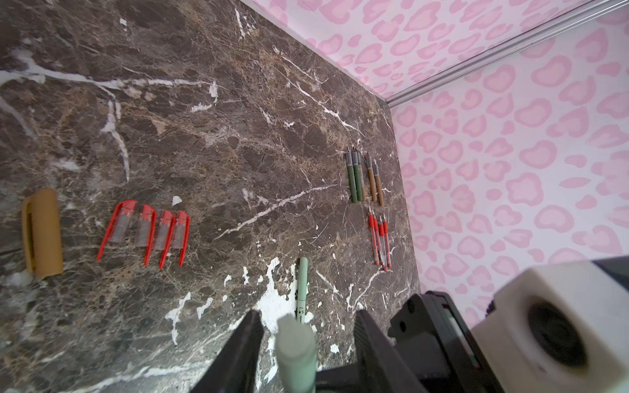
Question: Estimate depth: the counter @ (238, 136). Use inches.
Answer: 11.9 in

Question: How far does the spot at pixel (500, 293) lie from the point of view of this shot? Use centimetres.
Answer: 9.9 cm

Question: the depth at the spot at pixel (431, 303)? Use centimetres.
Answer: 14.0 cm

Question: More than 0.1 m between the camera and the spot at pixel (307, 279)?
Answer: yep

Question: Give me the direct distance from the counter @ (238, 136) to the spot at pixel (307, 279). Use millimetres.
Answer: 230 mm

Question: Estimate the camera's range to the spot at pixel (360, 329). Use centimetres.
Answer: 8.5 cm

